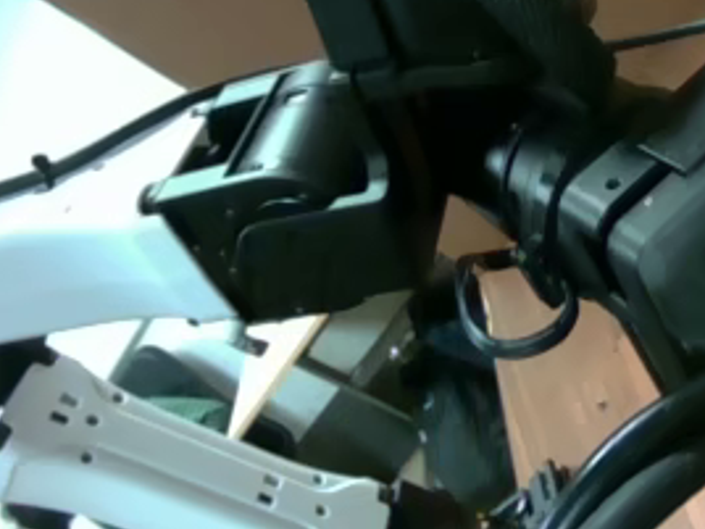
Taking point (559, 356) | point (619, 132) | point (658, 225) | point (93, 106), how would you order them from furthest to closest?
point (93, 106), point (559, 356), point (619, 132), point (658, 225)

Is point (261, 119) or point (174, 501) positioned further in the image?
point (174, 501)

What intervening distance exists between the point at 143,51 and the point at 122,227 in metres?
0.722

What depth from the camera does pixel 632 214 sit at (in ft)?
0.498

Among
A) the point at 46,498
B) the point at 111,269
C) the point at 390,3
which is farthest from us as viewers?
the point at 46,498

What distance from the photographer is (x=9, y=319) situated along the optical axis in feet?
1.102

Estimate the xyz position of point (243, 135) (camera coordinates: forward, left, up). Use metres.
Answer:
(0.266, 0.031, 0.039)

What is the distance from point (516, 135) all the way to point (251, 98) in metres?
0.093

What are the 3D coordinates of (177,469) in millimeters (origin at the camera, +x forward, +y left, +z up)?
(434, 81, -99)

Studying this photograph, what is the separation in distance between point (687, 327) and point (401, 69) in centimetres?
11.6

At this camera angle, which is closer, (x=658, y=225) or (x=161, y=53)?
(x=658, y=225)

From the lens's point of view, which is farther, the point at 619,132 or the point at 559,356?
the point at 559,356

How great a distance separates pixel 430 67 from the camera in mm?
222

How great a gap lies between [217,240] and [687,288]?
0.162 meters

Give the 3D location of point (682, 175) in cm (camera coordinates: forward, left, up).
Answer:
(15.0, -6.1, 1.7)

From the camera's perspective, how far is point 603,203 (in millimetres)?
158

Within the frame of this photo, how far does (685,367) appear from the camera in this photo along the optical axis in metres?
0.157

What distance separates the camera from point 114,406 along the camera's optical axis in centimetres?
43.7

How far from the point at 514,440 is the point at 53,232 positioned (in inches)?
20.42

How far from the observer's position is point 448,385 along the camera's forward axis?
2.614 metres

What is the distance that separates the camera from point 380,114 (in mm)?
243

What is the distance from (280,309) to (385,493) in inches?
8.80

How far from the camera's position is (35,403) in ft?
1.387
